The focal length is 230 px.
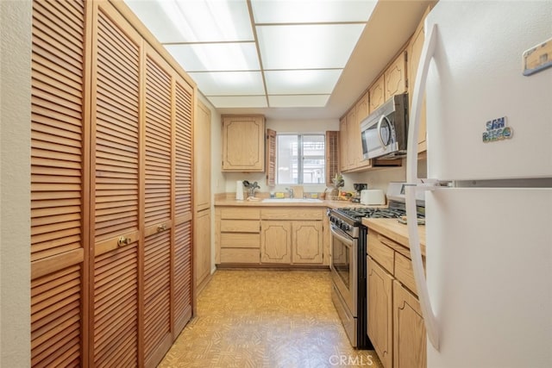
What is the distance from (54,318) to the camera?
0.76m

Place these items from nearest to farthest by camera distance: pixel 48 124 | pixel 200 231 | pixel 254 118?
pixel 48 124 < pixel 200 231 < pixel 254 118

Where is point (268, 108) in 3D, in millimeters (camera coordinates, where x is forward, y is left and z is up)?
(2963, 96, 998)

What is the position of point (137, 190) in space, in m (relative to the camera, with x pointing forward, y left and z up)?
(1.21, 0.74, -0.03)

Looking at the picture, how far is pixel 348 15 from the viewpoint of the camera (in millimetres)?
1369

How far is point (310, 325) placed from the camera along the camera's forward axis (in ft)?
5.92

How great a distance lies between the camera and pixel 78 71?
2.75 feet

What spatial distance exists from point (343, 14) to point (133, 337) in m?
2.16

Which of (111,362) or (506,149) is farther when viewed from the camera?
(111,362)

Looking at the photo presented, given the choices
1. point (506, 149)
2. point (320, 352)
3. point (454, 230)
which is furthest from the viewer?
point (320, 352)

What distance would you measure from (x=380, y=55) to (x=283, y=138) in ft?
6.85

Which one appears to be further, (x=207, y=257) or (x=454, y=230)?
(x=207, y=257)

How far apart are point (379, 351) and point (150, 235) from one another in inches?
58.5

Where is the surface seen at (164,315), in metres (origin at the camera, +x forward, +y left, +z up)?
(1.46, 0.73, -0.86)

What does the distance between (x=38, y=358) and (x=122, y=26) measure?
135 cm

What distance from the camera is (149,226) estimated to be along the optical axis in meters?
1.31

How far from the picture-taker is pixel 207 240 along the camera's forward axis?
2742 mm

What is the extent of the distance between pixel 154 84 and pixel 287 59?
1.05 m

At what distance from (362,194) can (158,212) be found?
7.17ft

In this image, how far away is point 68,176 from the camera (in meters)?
0.81

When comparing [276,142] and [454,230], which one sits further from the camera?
[276,142]

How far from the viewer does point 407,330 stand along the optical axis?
1008 millimetres

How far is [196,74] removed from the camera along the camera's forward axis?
2.11 meters
